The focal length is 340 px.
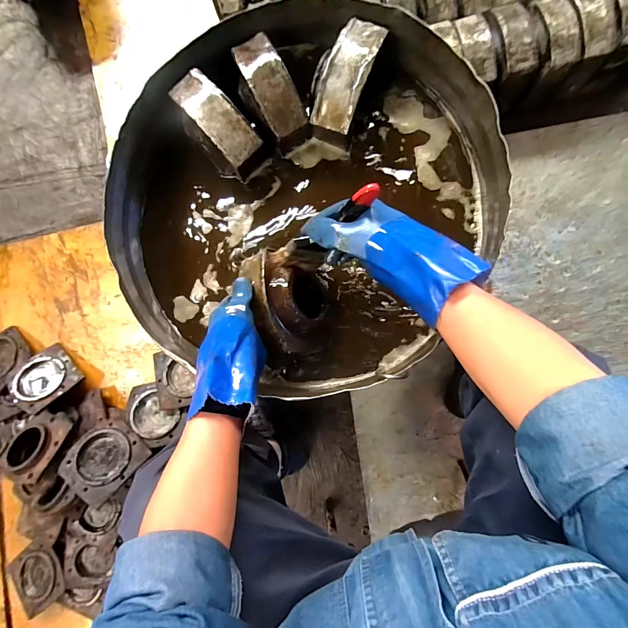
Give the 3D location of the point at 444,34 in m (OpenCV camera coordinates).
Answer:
(0.272, -0.585, 0.697)

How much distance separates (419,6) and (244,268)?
0.708 metres

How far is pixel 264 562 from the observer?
37.2cm

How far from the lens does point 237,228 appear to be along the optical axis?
0.547 m

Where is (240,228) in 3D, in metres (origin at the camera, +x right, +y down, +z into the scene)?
(-0.119, -0.139, 0.547)

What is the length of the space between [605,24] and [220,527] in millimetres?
1047

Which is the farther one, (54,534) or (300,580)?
(54,534)

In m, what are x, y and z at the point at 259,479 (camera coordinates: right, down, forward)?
(-0.072, 0.218, 0.447)

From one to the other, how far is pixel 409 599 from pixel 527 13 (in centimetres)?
97.9

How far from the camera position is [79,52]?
983 millimetres

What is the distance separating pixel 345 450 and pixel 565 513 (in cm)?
59.5

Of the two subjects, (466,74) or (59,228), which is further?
(59,228)

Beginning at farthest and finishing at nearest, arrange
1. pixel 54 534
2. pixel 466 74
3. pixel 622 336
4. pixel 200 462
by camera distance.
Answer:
pixel 54 534, pixel 622 336, pixel 466 74, pixel 200 462

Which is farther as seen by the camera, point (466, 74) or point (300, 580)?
point (466, 74)

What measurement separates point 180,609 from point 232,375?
7.52 inches

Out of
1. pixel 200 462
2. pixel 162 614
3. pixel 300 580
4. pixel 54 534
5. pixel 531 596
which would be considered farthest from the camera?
pixel 54 534

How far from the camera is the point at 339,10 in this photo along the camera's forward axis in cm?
49.8

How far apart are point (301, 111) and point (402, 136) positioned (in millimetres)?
166

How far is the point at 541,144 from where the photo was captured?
2.500 ft

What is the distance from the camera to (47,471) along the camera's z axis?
0.743 m

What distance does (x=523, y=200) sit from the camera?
0.751 meters

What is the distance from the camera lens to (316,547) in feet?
1.338

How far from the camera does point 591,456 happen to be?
0.219m
